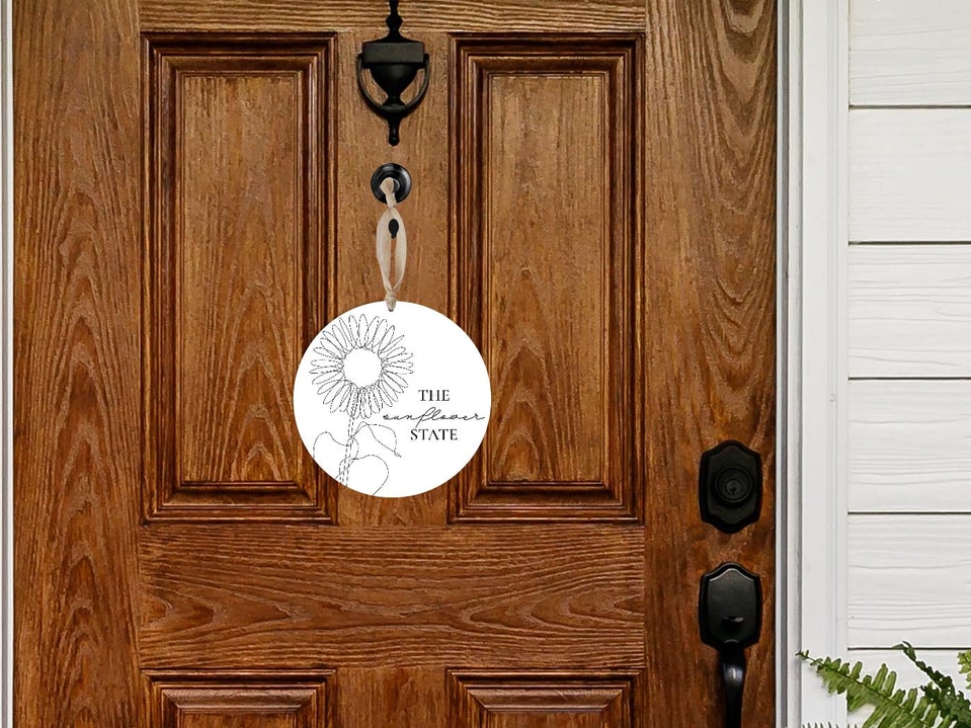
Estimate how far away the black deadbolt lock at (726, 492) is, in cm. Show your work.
Edges: (730, 440), (730, 533)
True size ≈ 11.3 cm
Size in the image = 533 − 440 = 93 px
Focal length ≈ 1290 px
Distance = focal length × true size / size in the image = 1290 × 11.3 / 93 = 156.7 cm
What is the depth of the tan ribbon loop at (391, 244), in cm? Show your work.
Edges: (391, 178), (390, 312)
True size ≈ 16.1 cm
Size in the image = √((391 − 390)² + (312 − 178)²) = 134 px
Distance = focal length × true size / size in the image = 1290 × 16.1 / 134 = 155.0 cm
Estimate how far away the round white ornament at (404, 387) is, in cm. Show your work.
Edges: (293, 399), (491, 399)
True size ≈ 24.0 cm
Size in the image = 491 − 293 = 198 px
Distance = focal length × true size / size in the image = 1290 × 24.0 / 198 = 156.4 cm
